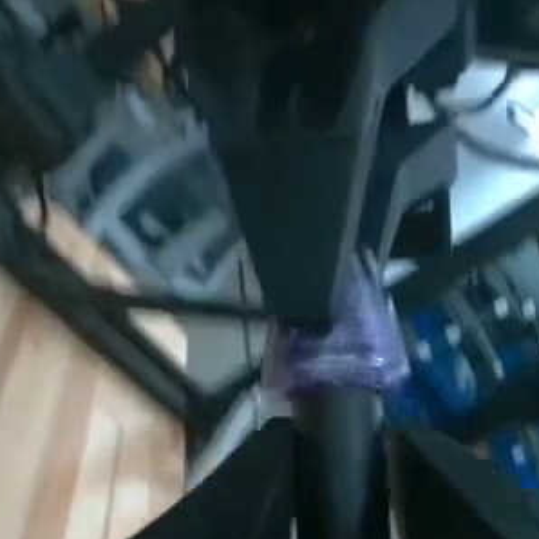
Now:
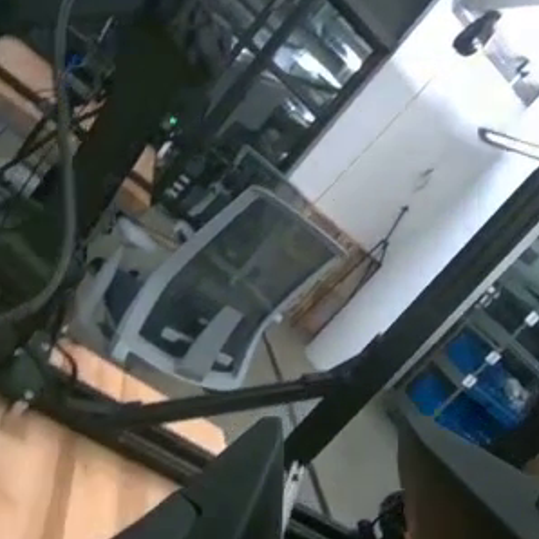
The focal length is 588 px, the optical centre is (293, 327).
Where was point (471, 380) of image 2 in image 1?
[427, 353]
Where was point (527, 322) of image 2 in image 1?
[494, 308]
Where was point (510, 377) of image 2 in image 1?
[462, 356]
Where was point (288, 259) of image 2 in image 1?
hidden
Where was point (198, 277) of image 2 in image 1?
[192, 172]
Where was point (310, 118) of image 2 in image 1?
hidden
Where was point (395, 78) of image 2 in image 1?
hidden
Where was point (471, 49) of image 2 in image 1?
hidden
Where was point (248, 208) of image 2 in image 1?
hidden
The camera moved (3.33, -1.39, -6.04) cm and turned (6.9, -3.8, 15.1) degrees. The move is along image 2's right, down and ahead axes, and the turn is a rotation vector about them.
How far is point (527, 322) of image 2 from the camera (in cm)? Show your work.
In image 1: (494, 308)
Lens distortion: small
With the camera's turn undone = (494, 308) rotated by (-6.9, 3.8, -15.1) degrees = (535, 320)
Parallax in x = 535 - 527 = 8 px, too small to triangulate
Estimated depth ≈ 516.6 cm
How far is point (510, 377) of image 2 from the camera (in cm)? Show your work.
In image 1: (462, 356)
Lens distortion: small
With the camera's turn undone = (462, 356) rotated by (-6.9, 3.8, -15.1) degrees = (518, 376)
Parallax in x = 518 - 510 = 8 px, too small to triangulate
Estimated depth ≈ 503.3 cm
